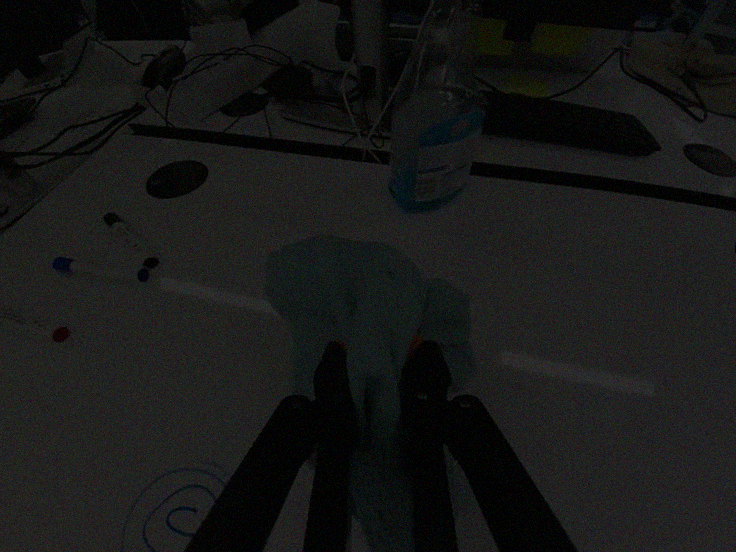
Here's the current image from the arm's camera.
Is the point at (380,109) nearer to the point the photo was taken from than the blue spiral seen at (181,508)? nope
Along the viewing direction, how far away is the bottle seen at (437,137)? 28.9 cm
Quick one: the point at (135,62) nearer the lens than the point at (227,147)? nope
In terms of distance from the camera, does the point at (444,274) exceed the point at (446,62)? yep
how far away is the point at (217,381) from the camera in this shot 25.7 cm
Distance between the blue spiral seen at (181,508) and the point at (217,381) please 9.7 cm
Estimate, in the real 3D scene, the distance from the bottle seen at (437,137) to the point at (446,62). 6.2 cm
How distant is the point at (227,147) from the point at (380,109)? 26.2 cm
